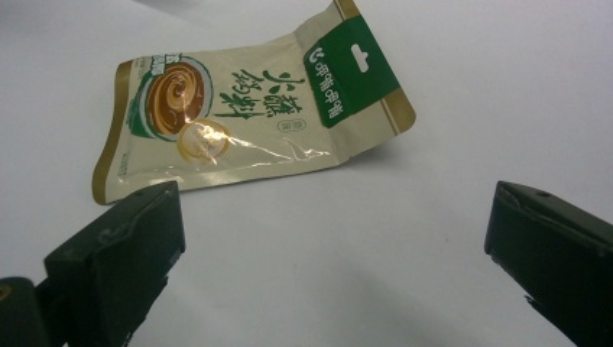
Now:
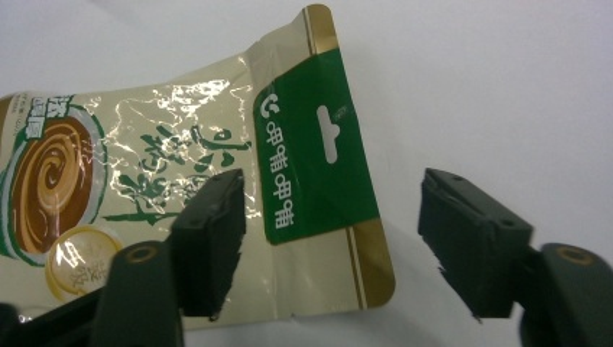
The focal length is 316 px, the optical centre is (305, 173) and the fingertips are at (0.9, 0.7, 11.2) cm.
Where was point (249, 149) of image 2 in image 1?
[303, 82]
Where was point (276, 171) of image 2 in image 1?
[326, 89]
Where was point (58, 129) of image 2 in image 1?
[176, 68]
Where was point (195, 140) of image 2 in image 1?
[267, 78]
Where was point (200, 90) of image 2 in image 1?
[265, 52]
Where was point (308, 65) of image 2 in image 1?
[341, 26]
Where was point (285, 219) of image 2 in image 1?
[336, 111]
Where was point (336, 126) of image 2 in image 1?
[365, 52]
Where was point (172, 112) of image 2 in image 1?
[249, 62]
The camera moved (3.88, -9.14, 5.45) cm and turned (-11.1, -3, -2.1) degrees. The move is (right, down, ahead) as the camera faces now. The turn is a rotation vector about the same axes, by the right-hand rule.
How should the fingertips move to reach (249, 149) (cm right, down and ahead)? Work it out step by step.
Same point in image 1: (303, 82)
Lens distortion: small
Corrected for the turn = (303, 82) rotated by (11.1, 3, 2.1) degrees = (325, 11)
Parallax in y = 11 - 149 = -138 px
Pixels from centre = 11 - 173 = -162 px
Depth = (focal length * move down - pixels from centre * move ahead) / parallax = (316 * (-9.14) - (-162) * 5.45) / (-138) = (-2888.24 - (-882.9)) / (-138) = -2005.34 / (-138) = 14.5 cm
Right of the camera = (x - centre x) * depth / focal length = (249 - 305) * 14.5 / 316 = -2.6 cm
Down from the camera = (y - centre y) * depth / focal length = (149 - 173) * 14.5 / 316 = -1.1 cm
From the fingertips = (right, down, depth) - fingertips = (-2.6, -1.1, 14.5) - (0.9, 0.7, 11.2) = (-3.5, -1.8, 3.3) cm
Is that point where the fingertips would close? no
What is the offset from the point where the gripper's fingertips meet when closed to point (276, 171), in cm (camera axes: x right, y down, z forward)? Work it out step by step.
Same point in image 1: (326, 89)
Lens distortion: small
Corrected for the turn = (326, 89) rotated by (11.1, 3, 2.1) degrees = (349, 20)
Parallax in y = 20 - 171 = -151 px
Pixels from centre = 20 - 173 = -153 px
Depth = (focal length * move down - pixels from centre * move ahead) / parallax = (316 * (-9.14) - (-153) * 5.45) / (-151) = (-2888.24 - (-833.85)) / (-151) = -2054.39 / (-151) = 13.6 cm
Right of the camera = (x - centre x) * depth / focal length = (276 - 305) * 13.6 / 316 = -1.2 cm
Down from the camera = (y - centre y) * depth / focal length = (171 - 173) * 13.6 / 316 = -0.1 cm
From the fingertips = (right, down, depth) - fingertips = (-1.2, -0.1, 13.6) - (0.9, 0.7, 11.2) = (-2.1, -0.8, 2.4) cm
Is that point where the fingertips would close? no
